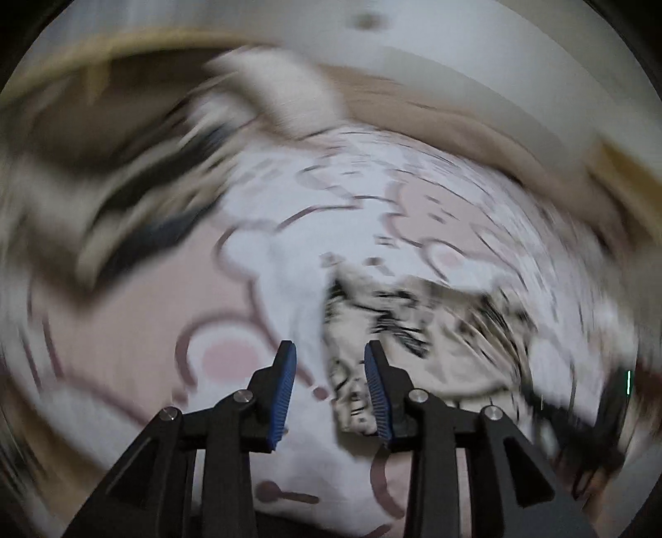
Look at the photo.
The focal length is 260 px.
Point (315, 442) appears at a camera distance of 16.0 centimeters.
Along the camera's viewing axis, point (501, 109) is 85.4 centimeters out.
Comparing how far point (214, 136) and point (150, 265) are from the camera, the farther is point (214, 136).
Straight-line distance, point (214, 136) to point (150, 265): 19.7 centimeters.
